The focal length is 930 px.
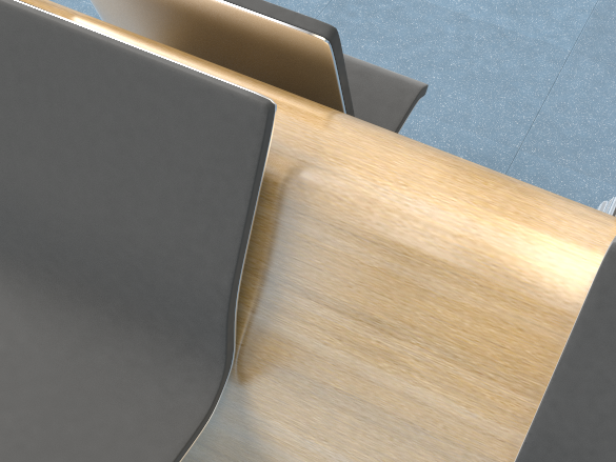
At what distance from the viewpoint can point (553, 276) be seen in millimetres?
1257

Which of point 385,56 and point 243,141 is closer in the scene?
point 243,141

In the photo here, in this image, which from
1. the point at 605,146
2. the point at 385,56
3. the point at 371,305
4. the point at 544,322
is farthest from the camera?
the point at 385,56

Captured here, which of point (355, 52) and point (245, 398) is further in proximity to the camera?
point (355, 52)

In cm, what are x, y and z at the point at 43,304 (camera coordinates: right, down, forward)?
(-46, 13, 162)

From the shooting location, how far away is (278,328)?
1482 mm

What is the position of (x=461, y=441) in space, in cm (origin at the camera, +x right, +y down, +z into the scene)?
(23, 32, 142)

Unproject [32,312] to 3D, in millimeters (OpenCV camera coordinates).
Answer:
(-477, 140, 1628)

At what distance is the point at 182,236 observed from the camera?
4.58 ft

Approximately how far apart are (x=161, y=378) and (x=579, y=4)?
2.04 meters

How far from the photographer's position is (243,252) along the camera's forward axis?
54.3 inches

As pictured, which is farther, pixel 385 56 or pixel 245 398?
pixel 385 56

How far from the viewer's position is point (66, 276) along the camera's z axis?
157cm

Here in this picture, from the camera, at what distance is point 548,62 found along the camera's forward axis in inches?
109

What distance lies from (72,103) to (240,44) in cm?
30

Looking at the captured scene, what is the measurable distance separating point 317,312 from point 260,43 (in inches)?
17.1

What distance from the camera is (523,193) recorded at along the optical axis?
1.32m

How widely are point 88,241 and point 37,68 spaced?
28cm

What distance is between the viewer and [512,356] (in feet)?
4.33

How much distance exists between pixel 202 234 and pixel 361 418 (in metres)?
0.39

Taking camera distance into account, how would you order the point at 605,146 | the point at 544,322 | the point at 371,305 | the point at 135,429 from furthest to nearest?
the point at 605,146 → the point at 135,429 → the point at 371,305 → the point at 544,322

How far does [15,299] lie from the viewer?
1.64 metres

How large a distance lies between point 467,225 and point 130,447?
63cm
